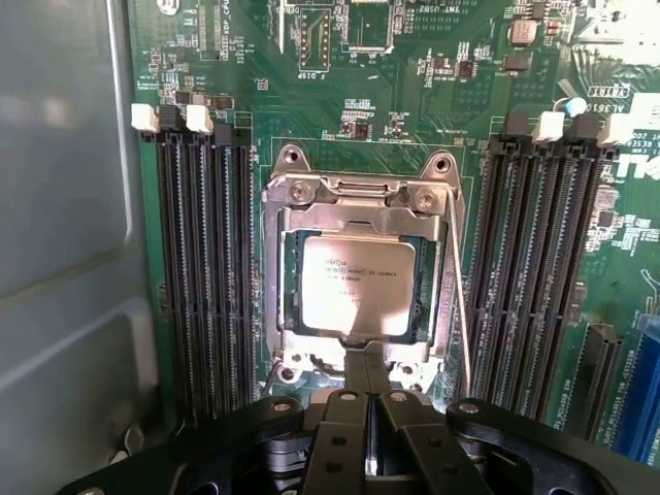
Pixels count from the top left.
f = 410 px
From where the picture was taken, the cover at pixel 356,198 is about 149 mm away.
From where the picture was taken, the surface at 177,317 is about 177 mm away.
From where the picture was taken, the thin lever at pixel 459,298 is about 157 mm away.
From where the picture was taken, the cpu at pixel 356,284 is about 156 mm away.
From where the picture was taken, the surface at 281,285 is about 163 mm away.
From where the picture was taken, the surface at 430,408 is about 107 mm away.
